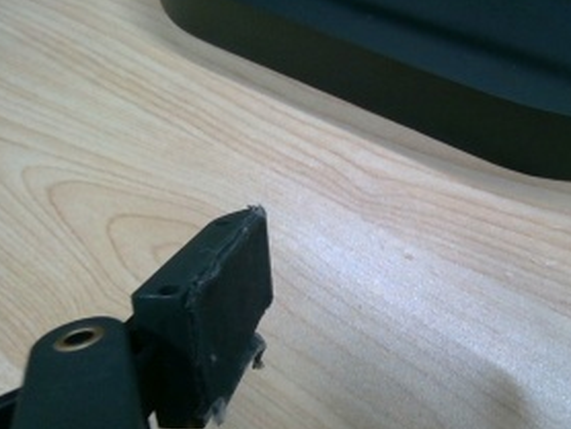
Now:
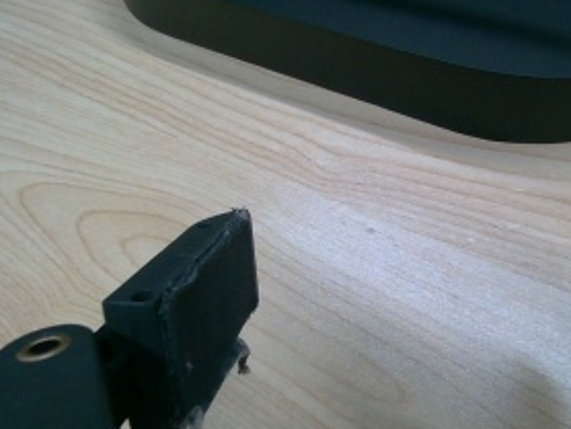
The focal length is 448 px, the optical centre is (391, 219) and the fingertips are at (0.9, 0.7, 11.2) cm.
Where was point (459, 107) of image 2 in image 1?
[500, 140]
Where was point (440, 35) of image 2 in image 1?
[476, 65]
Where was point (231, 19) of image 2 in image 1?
[274, 32]
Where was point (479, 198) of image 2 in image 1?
[517, 232]
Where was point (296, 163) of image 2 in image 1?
[334, 182]
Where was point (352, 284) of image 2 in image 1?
[389, 310]
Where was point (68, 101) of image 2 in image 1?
[102, 99]
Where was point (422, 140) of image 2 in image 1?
[460, 169]
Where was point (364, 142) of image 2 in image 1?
[402, 166]
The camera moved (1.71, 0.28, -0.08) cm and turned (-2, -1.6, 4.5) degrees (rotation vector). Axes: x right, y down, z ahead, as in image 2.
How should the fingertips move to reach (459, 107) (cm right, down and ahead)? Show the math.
Match in image 1: (500, 140)
Lens distortion: small
With the camera's turn undone = (500, 140) rotated by (2, 1.6, -4.5) degrees = (507, 114)
Parallax in x = 507 - 459 = 48 px
Pixels from centre = 507 - 391 = 116 px
Depth = (focal length * move right - pixels from centre * move ahead) / parallax = (448 * 1.71 - 116 * (-0.08)) / 48 = (766.08 - (-9.28)) / 48 = 775.36 / 48 = 16.2 cm
Right of the camera = (x - centre x) * depth / focal length = (459 - 391) * 16.2 / 448 = 2.5 cm
Down from the camera = (y - centre y) * depth / focal length = (107 - 219) * 16.2 / 448 = -4.0 cm
Offset = (right, down, depth) - fingertips = (2.5, -4.0, 16.2) - (0.9, 0.7, 11.2) = (1.6, -4.7, 5.0) cm
Between the fingers? no
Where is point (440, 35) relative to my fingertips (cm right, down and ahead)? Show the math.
Match in image 1: (476, 65)
Lens distortion: small
With the camera's turn undone = (476, 65) rotated by (2, 1.6, -4.5) degrees = (477, 40)
Parallax in x = 477 - 440 = 37 px
Pixels from centre = 477 - 391 = 86 px
Depth = (focal length * move right - pixels from centre * move ahead) / parallax = (448 * 1.71 - 86 * (-0.08)) / 37 = (766.08 - (-6.88)) / 37 = 772.96 / 37 = 20.9 cm
Right of the camera = (x - centre x) * depth / focal length = (440 - 391) * 20.9 / 448 = 2.3 cm
Down from the camera = (y - centre y) * depth / focal length = (35 - 219) * 20.9 / 448 = -8.6 cm
Offset = (right, down, depth) - fingertips = (2.3, -8.6, 20.9) - (0.9, 0.7, 11.2) = (1.4, -9.3, 9.7) cm
Between the fingers? no
